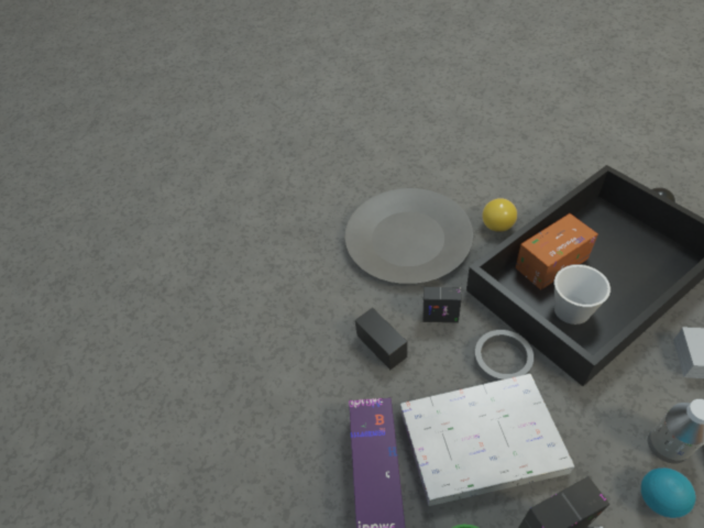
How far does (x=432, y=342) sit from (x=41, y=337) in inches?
30.64

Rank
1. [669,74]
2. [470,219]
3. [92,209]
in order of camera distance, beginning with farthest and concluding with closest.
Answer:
[669,74] > [92,209] > [470,219]

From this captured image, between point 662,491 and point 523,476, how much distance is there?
0.177 metres

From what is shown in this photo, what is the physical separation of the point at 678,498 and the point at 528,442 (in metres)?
0.195

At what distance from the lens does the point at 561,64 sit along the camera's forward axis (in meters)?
1.498

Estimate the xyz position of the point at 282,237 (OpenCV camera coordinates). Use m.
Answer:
(-0.152, -0.058, 1.211)

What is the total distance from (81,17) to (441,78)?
1321 millimetres

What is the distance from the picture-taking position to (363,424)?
87.1cm

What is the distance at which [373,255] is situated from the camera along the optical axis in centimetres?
115.0

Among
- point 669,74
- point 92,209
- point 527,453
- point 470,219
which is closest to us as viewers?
point 527,453

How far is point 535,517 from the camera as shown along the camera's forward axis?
0.679m

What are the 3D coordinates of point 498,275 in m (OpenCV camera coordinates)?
(0.280, 0.022, 1.101)

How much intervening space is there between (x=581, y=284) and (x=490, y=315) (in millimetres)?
166

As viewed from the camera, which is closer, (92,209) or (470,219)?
(470,219)

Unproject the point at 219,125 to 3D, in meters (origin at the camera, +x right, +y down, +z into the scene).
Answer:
(-0.353, -0.366, 1.471)

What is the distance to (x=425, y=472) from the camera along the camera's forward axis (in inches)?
33.55

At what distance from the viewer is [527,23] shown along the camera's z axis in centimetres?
162.9

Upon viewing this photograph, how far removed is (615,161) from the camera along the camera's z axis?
1.267m

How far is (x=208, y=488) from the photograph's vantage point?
0.892 metres

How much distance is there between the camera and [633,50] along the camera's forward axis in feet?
4.944

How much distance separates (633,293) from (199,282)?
2.724 ft

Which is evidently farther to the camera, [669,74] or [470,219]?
[669,74]
